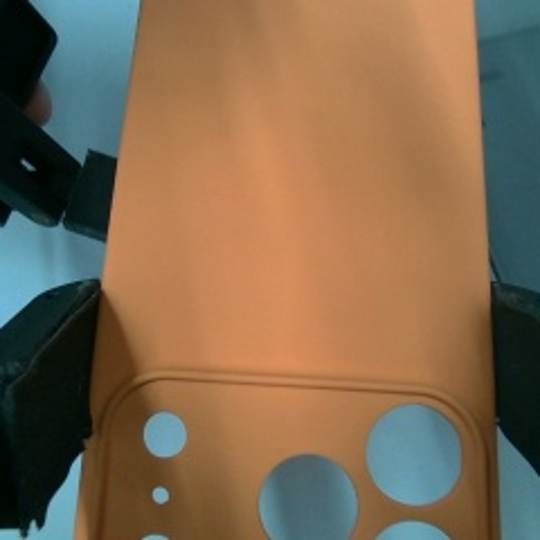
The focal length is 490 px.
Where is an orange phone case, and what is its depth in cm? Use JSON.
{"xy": [295, 316], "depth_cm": 8.2}
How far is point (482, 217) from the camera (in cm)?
8.5
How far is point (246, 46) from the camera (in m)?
0.094
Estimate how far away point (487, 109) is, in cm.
19.6
